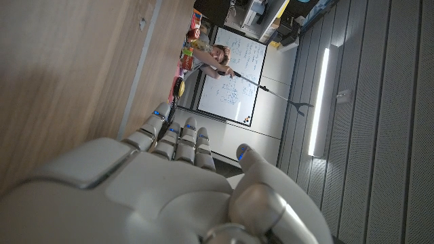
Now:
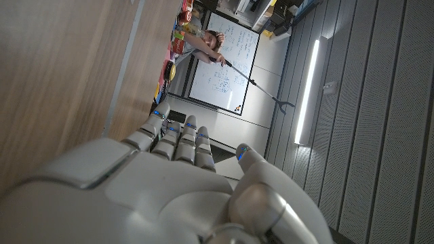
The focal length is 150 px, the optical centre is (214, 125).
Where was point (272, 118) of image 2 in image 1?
[283, 128]
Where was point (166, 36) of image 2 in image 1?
[176, 54]
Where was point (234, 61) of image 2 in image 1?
[242, 72]
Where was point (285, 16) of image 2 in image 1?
[292, 27]
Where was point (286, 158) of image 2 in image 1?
[300, 171]
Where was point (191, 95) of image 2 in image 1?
[200, 107]
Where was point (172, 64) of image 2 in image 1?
[181, 80]
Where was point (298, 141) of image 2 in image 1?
[311, 153]
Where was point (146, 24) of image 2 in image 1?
[155, 47]
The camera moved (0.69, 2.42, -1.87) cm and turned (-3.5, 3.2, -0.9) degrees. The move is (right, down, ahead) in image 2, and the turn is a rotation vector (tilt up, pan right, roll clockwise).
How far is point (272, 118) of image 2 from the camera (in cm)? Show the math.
Same point in image 1: (283, 128)
Lens distortion: small
Corrected for the turn = (283, 128) rotated by (3.5, -3.2, 0.9) degrees = (273, 120)
Shift in y = 120 - 118 = 2 px, too small to triangulate
Depth by eye ~ 251.1 cm
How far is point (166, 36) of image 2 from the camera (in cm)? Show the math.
Same point in image 1: (176, 54)
Lens distortion: small, but non-square pixels can throw off triangulation
Depth by eye ~ 45.9 cm
